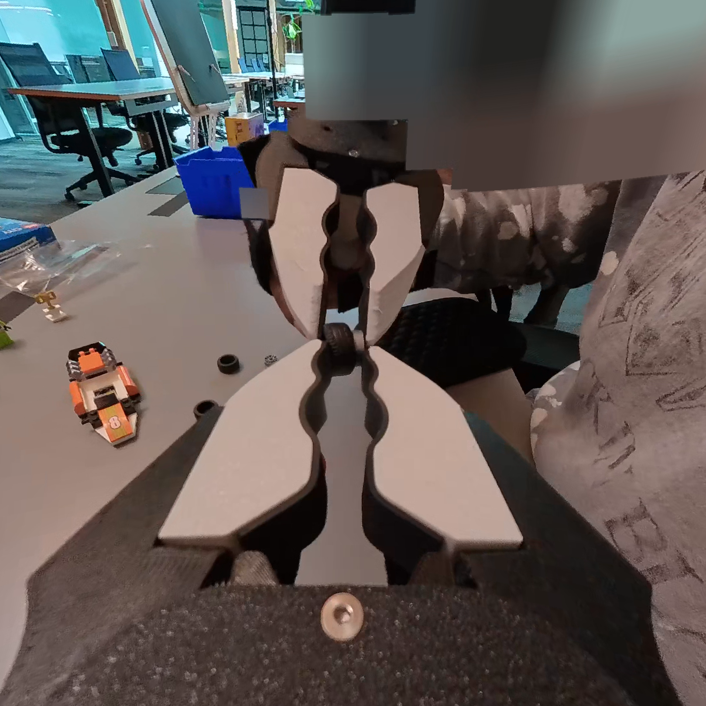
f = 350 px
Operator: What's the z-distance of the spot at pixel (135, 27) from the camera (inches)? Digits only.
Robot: 181.0
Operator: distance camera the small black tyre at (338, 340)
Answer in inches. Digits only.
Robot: 5.2
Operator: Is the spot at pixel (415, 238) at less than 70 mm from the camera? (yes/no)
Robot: No
